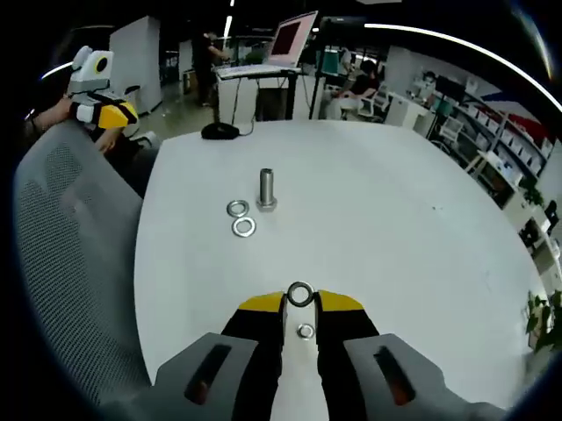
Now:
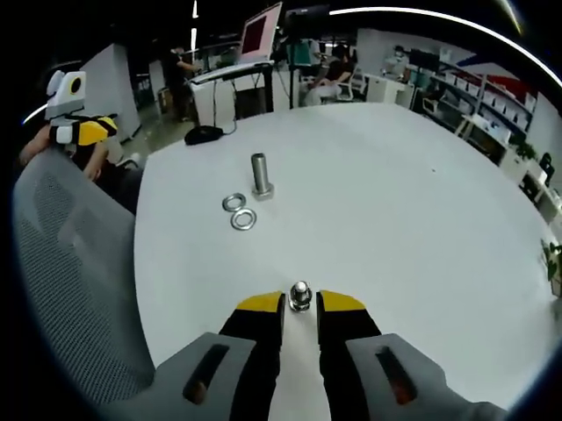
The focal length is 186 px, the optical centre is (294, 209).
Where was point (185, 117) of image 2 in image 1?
[206, 103]
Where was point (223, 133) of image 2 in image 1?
[239, 134]
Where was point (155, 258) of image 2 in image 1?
[157, 246]
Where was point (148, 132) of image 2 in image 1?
[167, 110]
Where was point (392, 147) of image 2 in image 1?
[399, 177]
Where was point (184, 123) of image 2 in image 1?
[204, 108]
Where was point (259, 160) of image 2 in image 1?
[267, 175]
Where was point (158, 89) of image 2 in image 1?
[184, 70]
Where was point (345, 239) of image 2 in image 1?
[333, 263]
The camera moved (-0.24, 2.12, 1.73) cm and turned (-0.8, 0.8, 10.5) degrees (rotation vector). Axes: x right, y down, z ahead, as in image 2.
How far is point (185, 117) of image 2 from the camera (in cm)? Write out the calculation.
In image 1: (206, 103)
Lens distortion: too large to triangulate
Depth ~ 295.2 cm
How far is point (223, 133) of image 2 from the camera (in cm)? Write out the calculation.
In image 1: (239, 134)
Lens distortion: too large to triangulate
Depth ~ 44.7 cm
